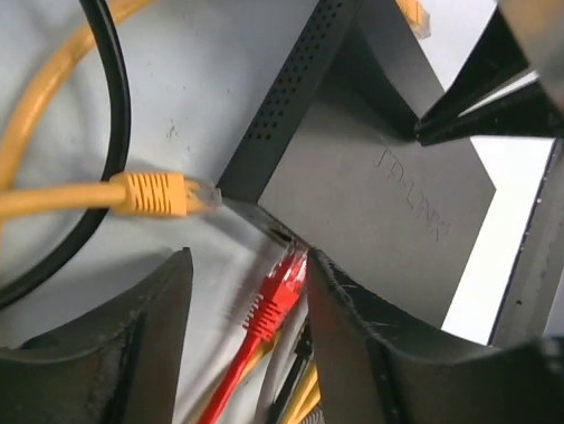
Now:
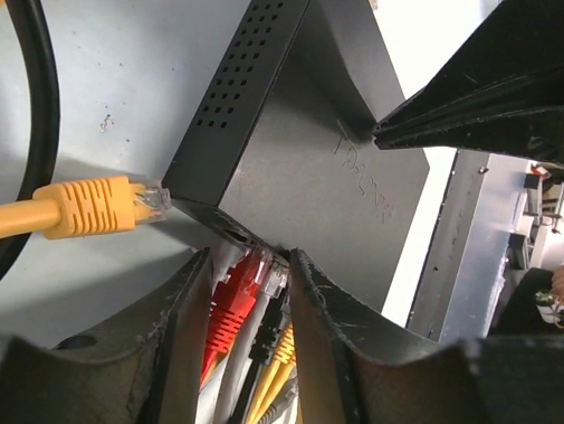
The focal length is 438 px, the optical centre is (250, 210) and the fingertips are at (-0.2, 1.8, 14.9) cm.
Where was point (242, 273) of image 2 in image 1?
[286, 270]
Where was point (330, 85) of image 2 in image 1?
[371, 104]
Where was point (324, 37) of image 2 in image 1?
[365, 61]
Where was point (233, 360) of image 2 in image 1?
[278, 353]
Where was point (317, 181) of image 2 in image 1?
[358, 190]
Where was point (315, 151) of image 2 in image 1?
[356, 162]
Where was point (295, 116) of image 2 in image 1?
[336, 131]
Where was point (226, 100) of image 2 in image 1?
[272, 116]
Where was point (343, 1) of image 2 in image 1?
[383, 29]
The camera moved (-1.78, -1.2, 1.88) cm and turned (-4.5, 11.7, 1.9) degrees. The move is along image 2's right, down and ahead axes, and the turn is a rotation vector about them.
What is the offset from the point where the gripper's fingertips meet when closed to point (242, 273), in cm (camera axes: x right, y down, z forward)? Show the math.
Match in image 1: (286, 270)
Lens distortion: small
With the camera's turn undone = (286, 270) rotated by (4.5, -11.7, -1.9) degrees = (198, 236)
Shift in x = 198 - 242 = -44 px
Pixels from centre = 198 - 250 = -52 px
Depth = (focal length × move right - pixels from centre × move ahead) / shift = (438 × (-1.78) - (-52) × 1.88) / (-44) = (-779.64 - (-97.76)) / (-44) = -681.88 / (-44) = 15.5 cm
Right of the camera = (x - centre x) × depth / focal length = (242 - 250) × 15.5 / 438 = -0.3 cm
Down from the camera = (y - centre y) × depth / focal length = (273 - 210) × 15.5 / 438 = 2.2 cm
Offset = (right, down, depth) - fingertips = (-0.3, 2.2, 15.5) - (-0.2, 1.8, 14.9) = (-0.1, 0.4, 0.6) cm
Between the fingers? yes
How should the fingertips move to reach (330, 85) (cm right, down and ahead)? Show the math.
Match in image 1: (371, 104)
Lens distortion: small
With the camera's turn undone = (371, 104) rotated by (4.5, -11.7, -1.9) degrees = (276, 69)
Shift in x = 276 - 330 = -54 px
Pixels from centre = 276 - 250 = 26 px
Depth = (focal length × move right - pixels from centre × move ahead) / shift = (438 × (-1.78) - 26 × 1.88) / (-54) = (-779.64 - 48.88) / (-54) = -828.52 / (-54) = 15.3 cm
Right of the camera = (x - centre x) × depth / focal length = (330 - 250) × 15.3 / 438 = 2.8 cm
Down from the camera = (y - centre y) × depth / focal length = (85 - 210) × 15.3 / 438 = -4.4 cm
Offset = (right, down, depth) - fingertips = (2.8, -4.4, 15.3) - (-0.2, 1.8, 14.9) = (3.0, -6.2, 0.4) cm
Between the fingers? no
